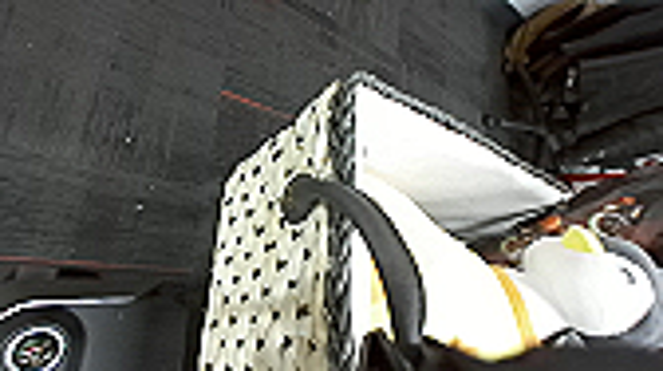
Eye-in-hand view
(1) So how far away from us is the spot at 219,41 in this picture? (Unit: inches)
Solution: 35.0in from the camera.
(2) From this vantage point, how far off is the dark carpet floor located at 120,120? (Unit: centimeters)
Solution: About 73.4cm from the camera.
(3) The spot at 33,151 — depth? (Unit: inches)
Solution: The spot at 33,151 sits about 25.2in away.
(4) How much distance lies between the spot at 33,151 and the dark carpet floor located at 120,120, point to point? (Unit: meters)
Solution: Straight line: 0.160m.
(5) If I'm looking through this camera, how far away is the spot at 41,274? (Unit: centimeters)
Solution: 63.0cm.
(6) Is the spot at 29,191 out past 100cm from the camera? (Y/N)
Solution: N
